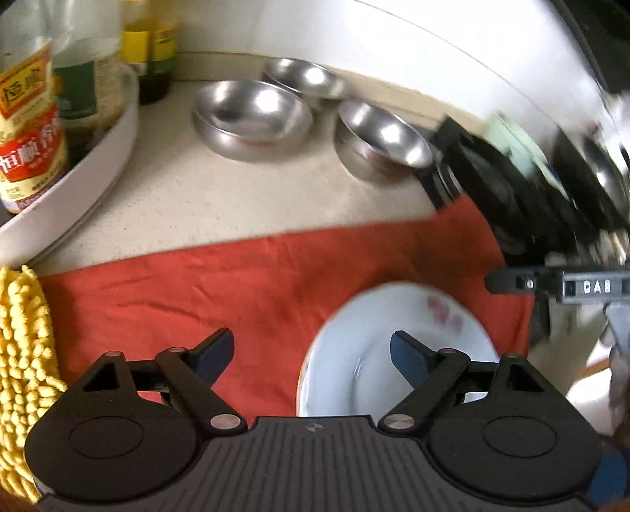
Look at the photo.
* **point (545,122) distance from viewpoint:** 601 millimeters.
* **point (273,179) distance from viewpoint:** 282 millimeters.
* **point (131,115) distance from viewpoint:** 193 millimeters.
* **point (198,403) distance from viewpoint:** 67 millimeters.
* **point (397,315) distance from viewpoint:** 222 millimeters.
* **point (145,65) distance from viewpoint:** 231 millimeters.
